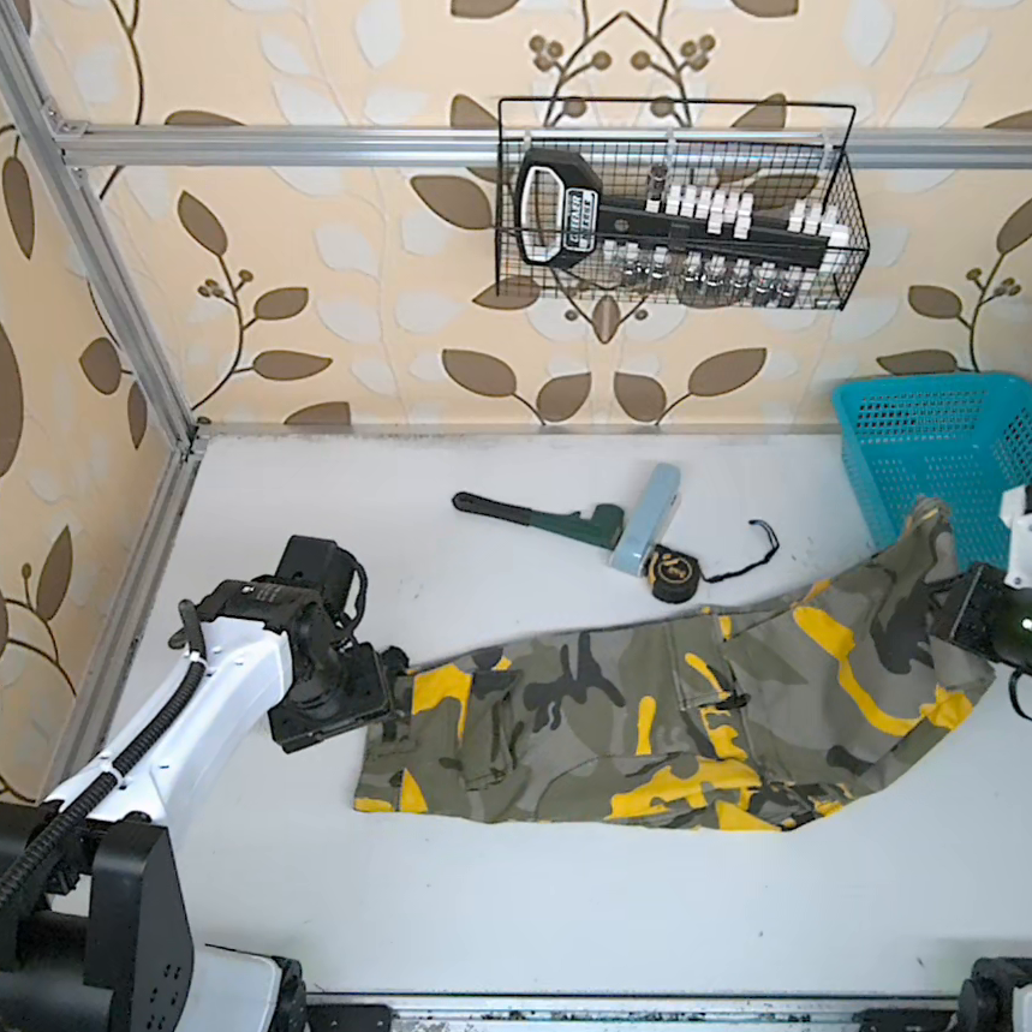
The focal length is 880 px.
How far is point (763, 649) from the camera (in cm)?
95.2
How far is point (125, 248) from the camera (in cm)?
105.2
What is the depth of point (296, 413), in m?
1.255
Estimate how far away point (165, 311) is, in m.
1.119
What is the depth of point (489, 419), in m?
1.263
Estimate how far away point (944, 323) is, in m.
1.132
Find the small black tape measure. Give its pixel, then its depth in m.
(672, 576), 1.039 m
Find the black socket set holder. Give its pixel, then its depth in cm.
(562, 216), 86.6 cm
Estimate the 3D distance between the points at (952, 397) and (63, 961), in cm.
111.8
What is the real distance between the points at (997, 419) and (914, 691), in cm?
52.1
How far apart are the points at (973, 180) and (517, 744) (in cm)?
79.5
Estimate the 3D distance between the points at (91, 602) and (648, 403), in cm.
75.4
